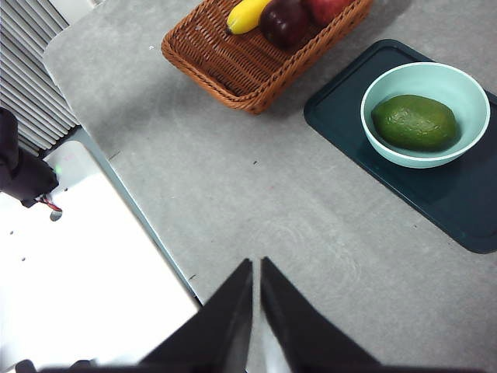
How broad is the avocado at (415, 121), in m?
About 0.057 metres across.
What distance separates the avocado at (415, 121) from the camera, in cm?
Maybe 35.9 centimetres.
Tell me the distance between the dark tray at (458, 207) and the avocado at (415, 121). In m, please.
Roughly 0.099 metres.
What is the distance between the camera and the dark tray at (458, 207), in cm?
Close to 36.2 centimetres.
